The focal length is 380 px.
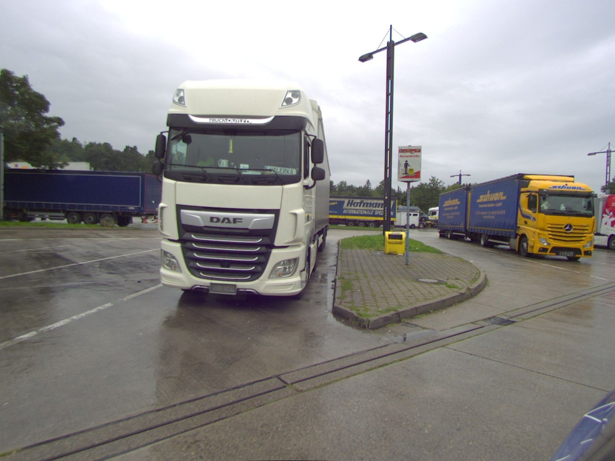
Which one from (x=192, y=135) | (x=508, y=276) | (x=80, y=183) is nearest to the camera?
(x=192, y=135)

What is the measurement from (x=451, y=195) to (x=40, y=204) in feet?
106

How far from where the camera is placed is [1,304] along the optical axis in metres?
5.81

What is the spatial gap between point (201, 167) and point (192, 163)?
158 millimetres

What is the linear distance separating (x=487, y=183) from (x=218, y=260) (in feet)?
75.1

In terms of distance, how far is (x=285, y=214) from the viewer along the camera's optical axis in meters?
6.06

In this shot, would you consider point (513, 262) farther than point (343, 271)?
Yes

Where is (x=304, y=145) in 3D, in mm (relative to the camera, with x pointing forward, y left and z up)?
(6191, 57, 1336)

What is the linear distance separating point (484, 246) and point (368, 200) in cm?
2509

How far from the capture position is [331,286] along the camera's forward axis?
841 centimetres

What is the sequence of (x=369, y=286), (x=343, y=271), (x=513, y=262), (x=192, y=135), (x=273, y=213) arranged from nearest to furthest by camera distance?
(x=273, y=213), (x=192, y=135), (x=369, y=286), (x=343, y=271), (x=513, y=262)

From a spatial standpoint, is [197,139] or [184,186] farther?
[197,139]

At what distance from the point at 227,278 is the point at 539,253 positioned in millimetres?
19433

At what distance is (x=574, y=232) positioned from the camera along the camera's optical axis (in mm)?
17519

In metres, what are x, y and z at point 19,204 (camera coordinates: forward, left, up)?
(27.56, 21.59, 1.84)

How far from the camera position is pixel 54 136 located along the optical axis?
27448mm

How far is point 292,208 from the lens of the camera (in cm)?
605

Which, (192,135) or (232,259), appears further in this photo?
(192,135)

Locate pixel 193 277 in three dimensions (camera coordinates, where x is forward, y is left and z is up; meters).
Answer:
(6.20, 1.88, -0.75)

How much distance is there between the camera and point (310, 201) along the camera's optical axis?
22.8ft

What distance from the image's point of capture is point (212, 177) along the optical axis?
6.09 m

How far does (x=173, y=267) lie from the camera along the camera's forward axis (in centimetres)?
619

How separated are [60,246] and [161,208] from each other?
393 inches
